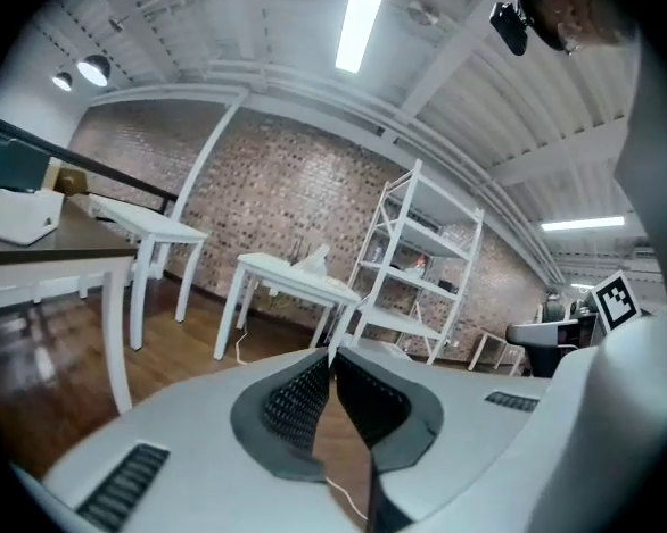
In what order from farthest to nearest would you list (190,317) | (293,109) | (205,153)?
(293,109) > (205,153) > (190,317)

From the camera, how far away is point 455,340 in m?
2.318

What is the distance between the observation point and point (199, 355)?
36.33 inches

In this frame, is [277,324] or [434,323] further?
[434,323]

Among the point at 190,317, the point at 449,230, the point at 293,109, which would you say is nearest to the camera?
the point at 190,317

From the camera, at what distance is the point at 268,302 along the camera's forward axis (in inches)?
71.62

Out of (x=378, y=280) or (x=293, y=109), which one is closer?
(x=378, y=280)

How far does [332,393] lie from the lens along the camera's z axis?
1.116 metres

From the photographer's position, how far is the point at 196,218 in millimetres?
1615

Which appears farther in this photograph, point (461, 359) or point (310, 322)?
point (461, 359)

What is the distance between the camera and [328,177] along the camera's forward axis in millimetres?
1809

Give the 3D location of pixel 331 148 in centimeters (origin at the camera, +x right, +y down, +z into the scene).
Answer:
(-2.0, -139.1, 178.0)

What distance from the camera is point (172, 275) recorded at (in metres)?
1.598

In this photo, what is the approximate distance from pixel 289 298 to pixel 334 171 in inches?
60.09

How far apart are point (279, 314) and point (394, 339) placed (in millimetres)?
1474

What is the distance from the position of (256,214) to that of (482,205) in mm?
3298

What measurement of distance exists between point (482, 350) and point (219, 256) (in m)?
4.486

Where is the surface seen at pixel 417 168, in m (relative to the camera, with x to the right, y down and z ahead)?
(0.708, -0.823, 1.250)

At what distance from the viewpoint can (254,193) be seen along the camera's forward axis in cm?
170.2

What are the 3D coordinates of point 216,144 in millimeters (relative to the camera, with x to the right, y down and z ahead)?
(-1409, -1457, 1569)

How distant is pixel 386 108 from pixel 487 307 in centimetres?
336.0

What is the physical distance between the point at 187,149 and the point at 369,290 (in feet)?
9.544

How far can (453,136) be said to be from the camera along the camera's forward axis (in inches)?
64.08
